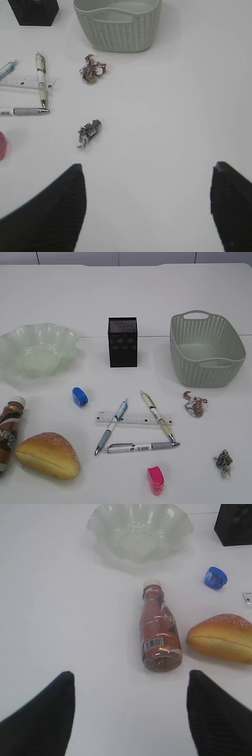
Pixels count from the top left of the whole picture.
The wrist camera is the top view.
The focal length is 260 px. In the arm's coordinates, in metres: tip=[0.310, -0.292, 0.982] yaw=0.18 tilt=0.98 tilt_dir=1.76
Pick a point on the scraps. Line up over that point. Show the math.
Scraps: at (88, 131)
Spot straight below the gripper: (146, 236)
Offset right in the image ≈ -0.085 m
Offset up in the image ≈ 0.145 m
Image right, in the arm's axes = (cos(yaw), sin(yaw)) = (cos(0.18), sin(0.18)) = (0.984, 0.179)
Image up, in the arm's axes = (-sin(yaw), cos(yaw)) = (-0.179, 0.984)
Move = offset right × image right + offset up × image up = -0.085 × (0.984, 0.179) + 0.145 × (-0.179, 0.984) = (-0.110, 0.127) m
Goal = tip + move = (0.310, -0.292) + (-0.110, 0.127) = (0.200, -0.165) m
Distance to move = √((-0.110)² + 0.127²) = 0.168 m
Lined up before the move (within 0.02 m)? 0.168 ≥ 0.02, so no
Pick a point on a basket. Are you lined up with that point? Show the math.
Basket: at (118, 24)
Spot straight below the gripper: (146, 236)
Offset right in the image ≈ -0.044 m
Offset up in the image ≈ 0.329 m
Image right, in the arm's axes = (cos(yaw), sin(yaw)) = (cos(0.18), sin(0.18)) = (0.984, 0.179)
Image up, in the arm's axes = (-sin(yaw), cos(yaw)) = (-0.179, 0.984)
Move = offset right × image right + offset up × image up = -0.044 × (0.984, 0.179) + 0.329 × (-0.179, 0.984) = (-0.102, 0.316) m
Goal = tip + move = (0.310, -0.292) + (-0.102, 0.316) = (0.208, 0.024) m
Distance to move = √((-0.102)² + 0.316²) = 0.332 m
Lined up (within 0.02 m)? 0.332 ≥ 0.02, so no
